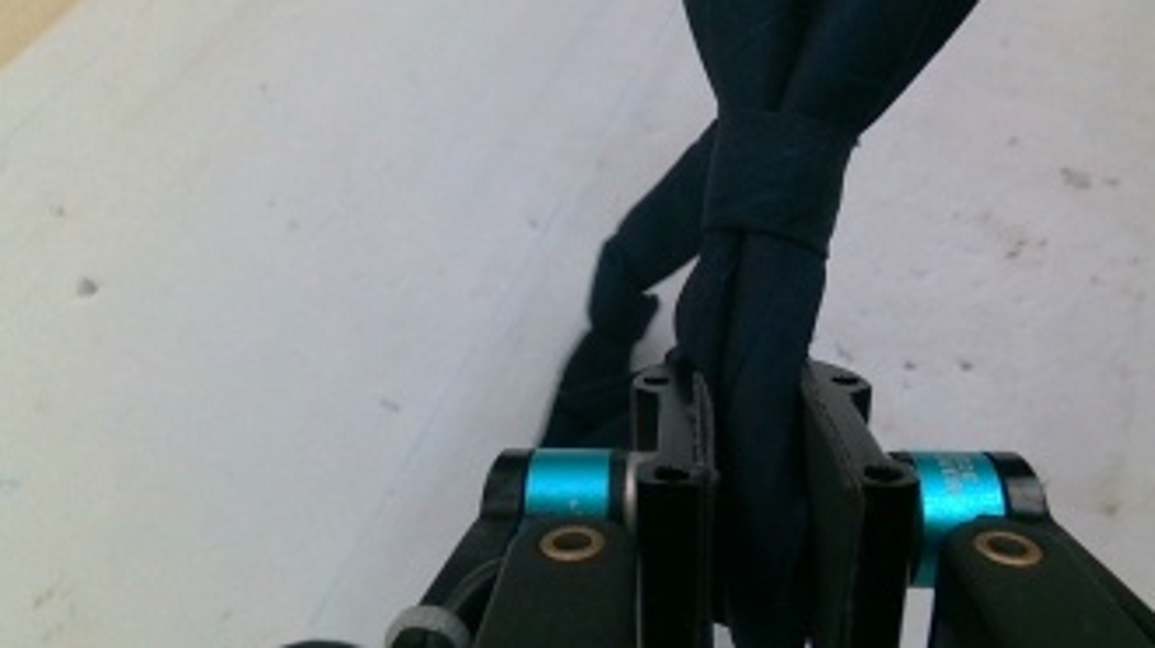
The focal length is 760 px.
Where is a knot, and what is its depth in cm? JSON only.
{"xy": [782, 152], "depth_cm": 8.2}
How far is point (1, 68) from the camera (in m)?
0.26
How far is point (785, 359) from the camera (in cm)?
8.6
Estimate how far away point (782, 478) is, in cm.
8.5
